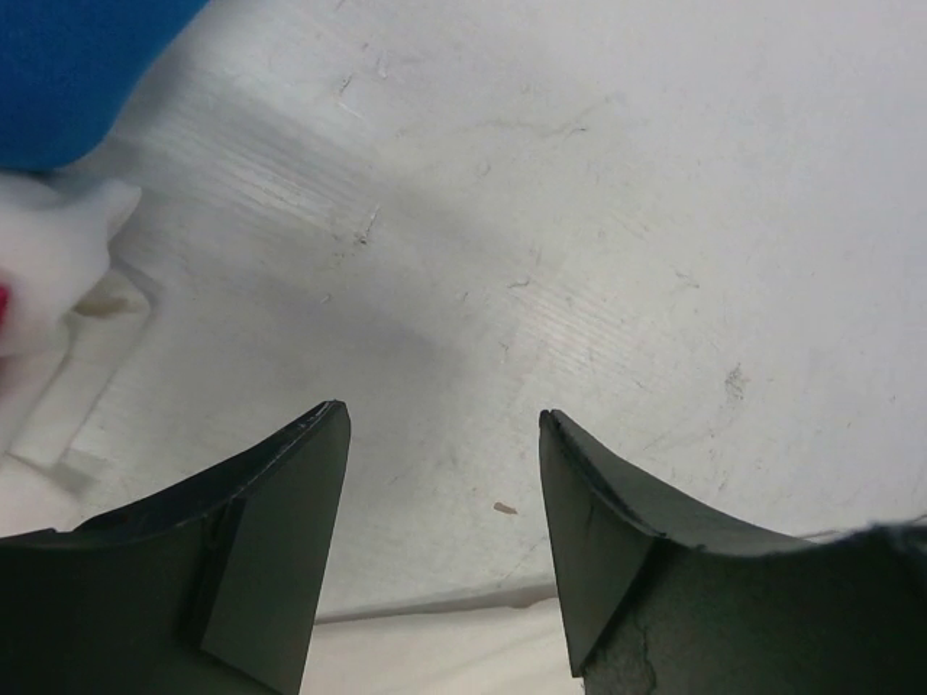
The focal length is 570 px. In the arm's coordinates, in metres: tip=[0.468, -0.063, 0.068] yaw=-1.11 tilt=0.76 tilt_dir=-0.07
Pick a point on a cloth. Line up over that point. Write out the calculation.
Cloth: at (76, 57)
Where the gripper would land: (382, 369)
Offset right in the picture ≈ -0.070 m
Offset up in the picture ≈ 0.079 m
Picture right, in the arm's axes = (cos(yaw), sin(yaw)) = (cos(-1.11), sin(-1.11)) = (0.445, -0.896)
Picture up, in the arm's axes = (-sin(yaw), cos(yaw)) = (0.896, 0.445)
Move = offset right × picture right + offset up × picture up = -0.070 × (0.445, -0.896) + 0.079 × (0.896, 0.445) = (0.040, 0.098) m
Target = tip + move = (0.468, -0.063) + (0.040, 0.098) = (0.508, 0.035) m
Length of the move = √(0.040² + 0.098²) = 0.106 m
Lined up to begin with (within 0.02 m)? 0.106 ≥ 0.02, so no
